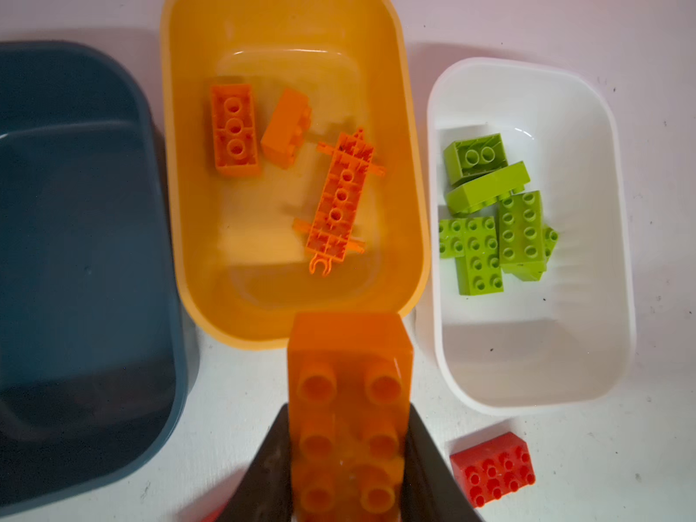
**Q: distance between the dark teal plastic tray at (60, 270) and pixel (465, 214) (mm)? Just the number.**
331

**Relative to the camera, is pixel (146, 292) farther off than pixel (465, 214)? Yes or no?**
No

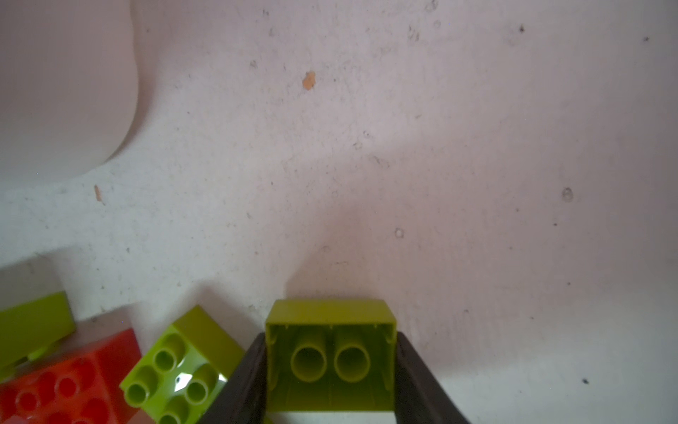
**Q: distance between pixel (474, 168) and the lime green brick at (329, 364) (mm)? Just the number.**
100

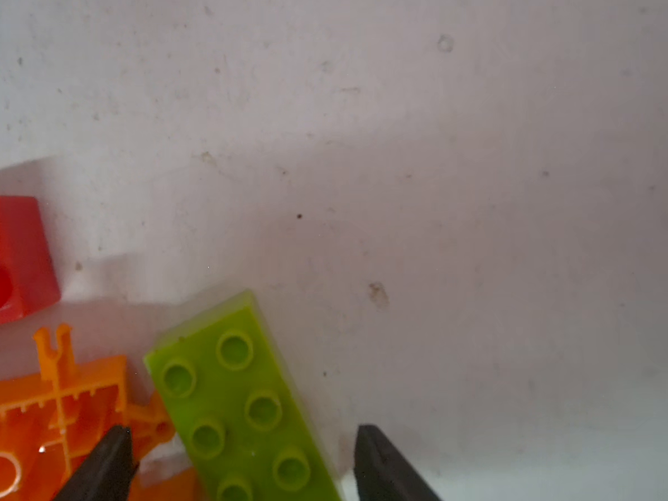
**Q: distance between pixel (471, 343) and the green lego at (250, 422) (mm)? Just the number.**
71

